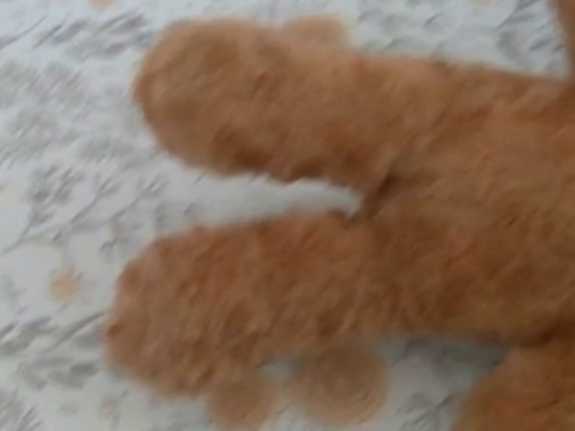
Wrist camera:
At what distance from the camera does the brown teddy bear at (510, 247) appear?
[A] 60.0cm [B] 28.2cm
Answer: B
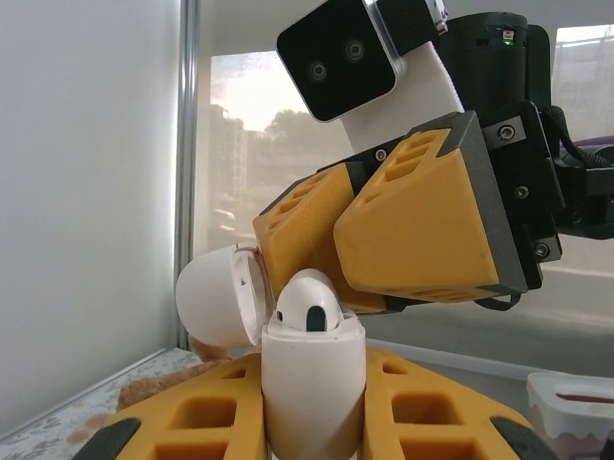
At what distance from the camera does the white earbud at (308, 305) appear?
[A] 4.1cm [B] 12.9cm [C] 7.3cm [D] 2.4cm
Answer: C
